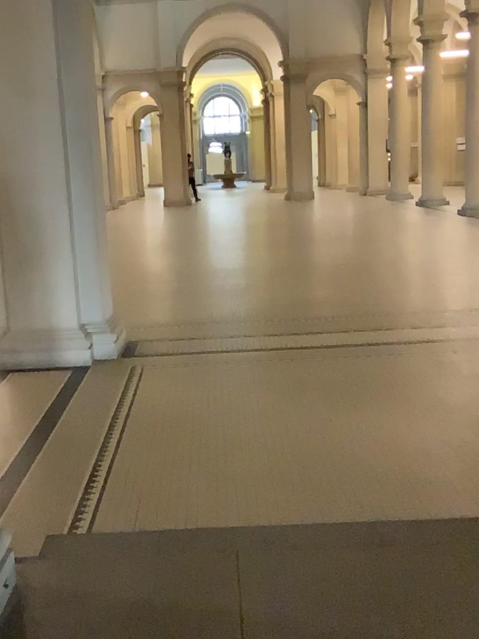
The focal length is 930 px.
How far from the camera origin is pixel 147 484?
4.39 m

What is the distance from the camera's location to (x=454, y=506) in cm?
402

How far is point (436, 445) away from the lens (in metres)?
4.65

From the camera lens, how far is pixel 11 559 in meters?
3.51

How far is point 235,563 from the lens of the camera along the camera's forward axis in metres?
3.50

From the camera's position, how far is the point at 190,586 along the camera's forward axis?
3.33m

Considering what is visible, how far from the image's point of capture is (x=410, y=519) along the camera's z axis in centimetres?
389
